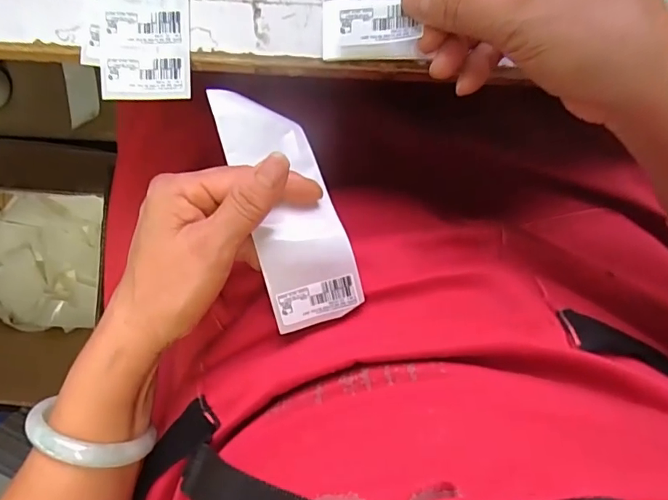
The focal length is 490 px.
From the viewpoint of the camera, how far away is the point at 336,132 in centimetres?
42.3

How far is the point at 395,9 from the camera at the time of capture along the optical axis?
10.45 inches

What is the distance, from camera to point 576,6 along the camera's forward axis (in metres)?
0.21

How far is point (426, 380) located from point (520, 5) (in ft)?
0.57

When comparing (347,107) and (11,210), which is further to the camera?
(11,210)

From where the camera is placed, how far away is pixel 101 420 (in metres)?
0.24

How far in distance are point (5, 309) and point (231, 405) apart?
91.1cm

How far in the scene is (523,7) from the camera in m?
0.22

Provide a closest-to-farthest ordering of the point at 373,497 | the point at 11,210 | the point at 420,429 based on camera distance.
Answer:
the point at 373,497, the point at 420,429, the point at 11,210

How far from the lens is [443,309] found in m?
0.27

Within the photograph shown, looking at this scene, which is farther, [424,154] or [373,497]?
[424,154]

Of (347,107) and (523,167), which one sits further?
(347,107)

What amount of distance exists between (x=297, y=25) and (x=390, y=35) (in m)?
0.06

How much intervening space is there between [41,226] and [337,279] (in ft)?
2.86

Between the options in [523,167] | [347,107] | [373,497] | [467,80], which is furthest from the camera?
[347,107]

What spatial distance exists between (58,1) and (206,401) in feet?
0.80

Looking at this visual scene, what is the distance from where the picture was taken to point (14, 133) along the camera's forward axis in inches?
32.25

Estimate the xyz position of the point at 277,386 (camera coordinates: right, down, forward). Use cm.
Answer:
(-2.9, 6.9, 24.7)

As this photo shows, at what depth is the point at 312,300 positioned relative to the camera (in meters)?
0.28

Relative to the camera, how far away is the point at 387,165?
416 mm

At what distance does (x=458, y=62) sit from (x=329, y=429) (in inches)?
7.73

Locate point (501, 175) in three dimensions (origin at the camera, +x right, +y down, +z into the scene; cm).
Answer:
(12.6, -5.7, 38.7)

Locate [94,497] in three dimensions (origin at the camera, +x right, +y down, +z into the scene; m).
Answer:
(-0.129, 0.134, 0.256)
